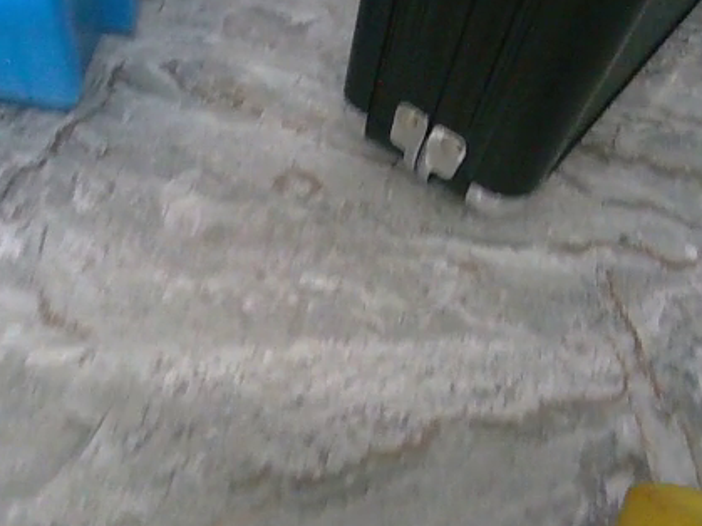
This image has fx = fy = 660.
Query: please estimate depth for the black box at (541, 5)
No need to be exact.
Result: 6 in.
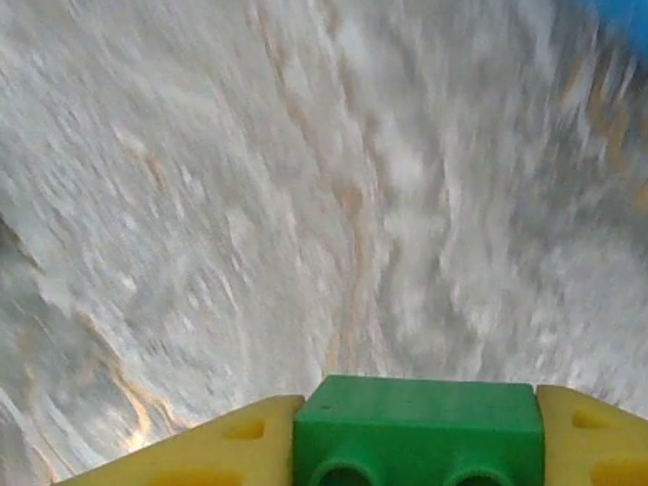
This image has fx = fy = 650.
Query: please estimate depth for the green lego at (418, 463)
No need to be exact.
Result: 3 in.
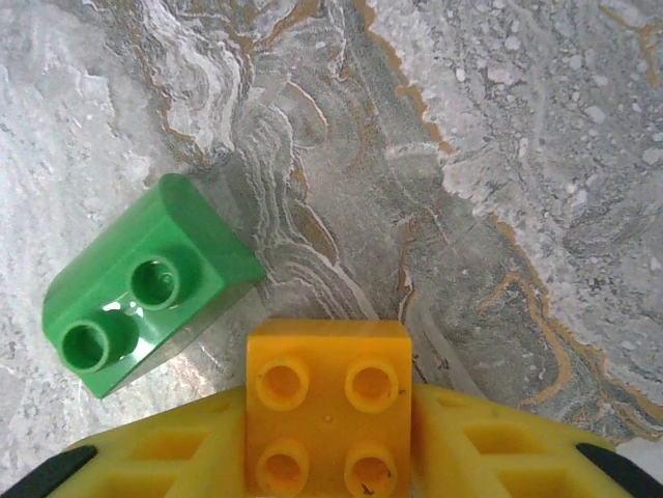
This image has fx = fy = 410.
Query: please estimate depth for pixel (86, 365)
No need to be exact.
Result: 3 in.
